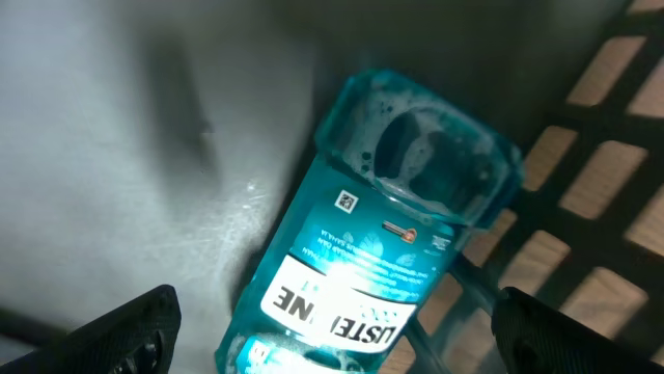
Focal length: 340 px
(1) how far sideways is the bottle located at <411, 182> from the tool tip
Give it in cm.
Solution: right: 2.5 centimeters
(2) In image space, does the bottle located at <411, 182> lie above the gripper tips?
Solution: yes
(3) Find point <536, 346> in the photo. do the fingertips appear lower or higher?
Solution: higher
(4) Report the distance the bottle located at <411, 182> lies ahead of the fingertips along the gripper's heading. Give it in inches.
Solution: approx. 1.1 inches
